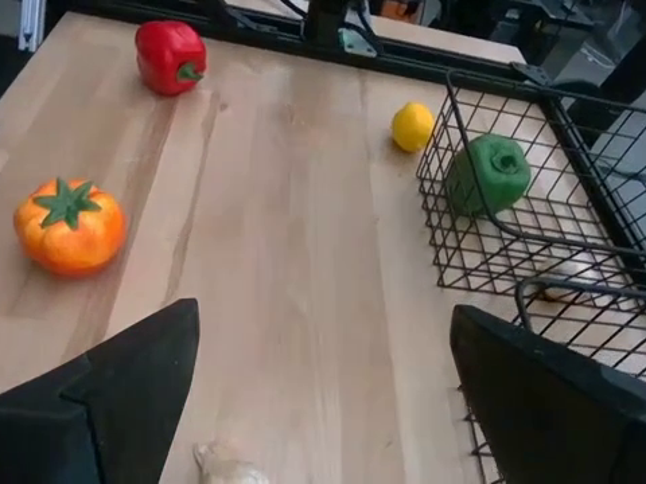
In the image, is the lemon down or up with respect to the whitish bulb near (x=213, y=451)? up
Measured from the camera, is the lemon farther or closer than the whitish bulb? farther
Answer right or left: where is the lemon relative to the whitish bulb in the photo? right
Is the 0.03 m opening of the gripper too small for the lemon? yes
